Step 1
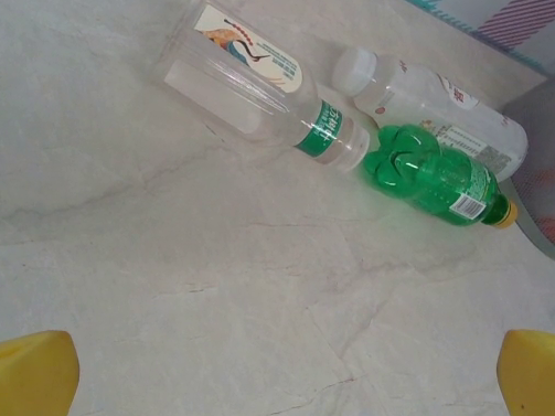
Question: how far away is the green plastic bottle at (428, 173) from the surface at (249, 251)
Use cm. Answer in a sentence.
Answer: Between the surface at (249, 251) and the green plastic bottle at (428, 173), the distance is 15.5 centimetres.

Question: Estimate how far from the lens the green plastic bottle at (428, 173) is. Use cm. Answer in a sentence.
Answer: From the lens, the green plastic bottle at (428, 173) is about 33.9 centimetres away.

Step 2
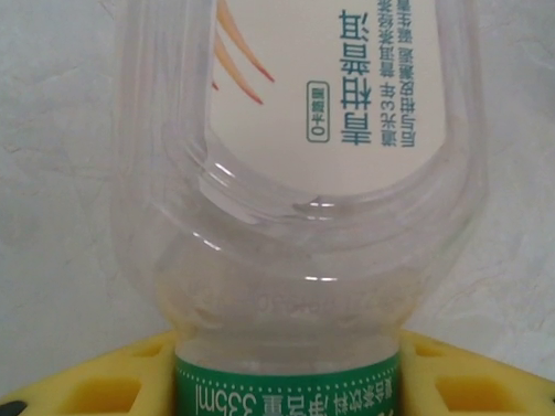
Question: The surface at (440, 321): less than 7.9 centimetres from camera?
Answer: no

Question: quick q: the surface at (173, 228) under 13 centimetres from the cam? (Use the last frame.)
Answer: yes

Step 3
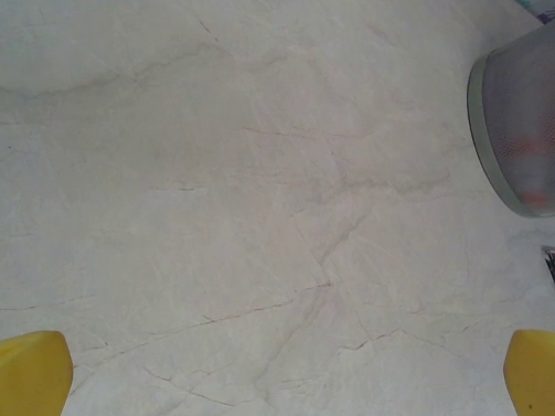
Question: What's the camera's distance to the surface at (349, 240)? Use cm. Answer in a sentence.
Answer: The surface at (349, 240) appears at a camera distance of 33.7 centimetres.

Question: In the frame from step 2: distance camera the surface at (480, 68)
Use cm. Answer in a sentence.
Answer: From the lens, the surface at (480, 68) is about 12.9 centimetres away.

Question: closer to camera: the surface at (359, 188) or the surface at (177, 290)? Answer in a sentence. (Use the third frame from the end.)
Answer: Of the surface at (359, 188) and the surface at (177, 290), the camera is closer to the surface at (177, 290).

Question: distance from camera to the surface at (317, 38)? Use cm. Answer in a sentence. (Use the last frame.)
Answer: Measured from the camera, the surface at (317, 38) is 35.4 centimetres away.

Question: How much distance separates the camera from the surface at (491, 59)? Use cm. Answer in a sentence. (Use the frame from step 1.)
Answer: Seen from the camera, the surface at (491, 59) lies at a depth of 58.0 centimetres.

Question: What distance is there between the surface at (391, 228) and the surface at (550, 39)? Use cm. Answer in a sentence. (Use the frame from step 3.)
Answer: The surface at (391, 228) and the surface at (550, 39) sit about 26.4 centimetres from each other.

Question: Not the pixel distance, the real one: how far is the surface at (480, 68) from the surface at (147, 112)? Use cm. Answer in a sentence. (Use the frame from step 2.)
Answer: Between the surface at (480, 68) and the surface at (147, 112), the distance is 10.0 centimetres.

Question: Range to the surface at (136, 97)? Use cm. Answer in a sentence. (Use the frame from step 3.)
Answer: The distance between the lens and the surface at (136, 97) is 25.4 centimetres.

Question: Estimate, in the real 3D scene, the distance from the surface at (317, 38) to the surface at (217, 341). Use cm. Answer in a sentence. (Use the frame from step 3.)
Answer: The real-world distance between the surface at (317, 38) and the surface at (217, 341) is approximately 24.9 centimetres.

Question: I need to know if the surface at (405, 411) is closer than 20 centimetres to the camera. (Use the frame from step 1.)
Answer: no

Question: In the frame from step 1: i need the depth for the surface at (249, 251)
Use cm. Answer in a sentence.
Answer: Relative to the camera, the surface at (249, 251) sits at a depth of 29.4 centimetres.

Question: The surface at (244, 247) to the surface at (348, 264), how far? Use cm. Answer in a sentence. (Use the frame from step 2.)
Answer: The straight-line distance between the surface at (244, 247) and the surface at (348, 264) is 2.6 centimetres.

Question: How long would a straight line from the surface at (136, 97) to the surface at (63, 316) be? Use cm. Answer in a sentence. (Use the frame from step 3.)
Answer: Taking depth into account, the surface at (136, 97) and the surface at (63, 316) are 12.6 centimetres apart.

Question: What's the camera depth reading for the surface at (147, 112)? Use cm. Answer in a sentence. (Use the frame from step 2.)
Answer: As far as I can tell, the surface at (147, 112) is 11.6 centimetres from the camera.

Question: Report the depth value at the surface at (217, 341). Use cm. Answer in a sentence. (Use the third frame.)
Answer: The distance between the lens and the surface at (217, 341) is 25.9 centimetres.

